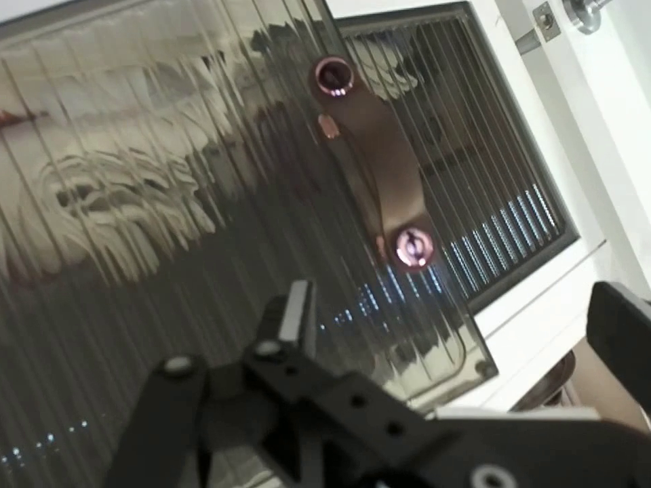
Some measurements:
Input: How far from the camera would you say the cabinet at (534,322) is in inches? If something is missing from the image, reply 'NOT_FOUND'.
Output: 13.5 in
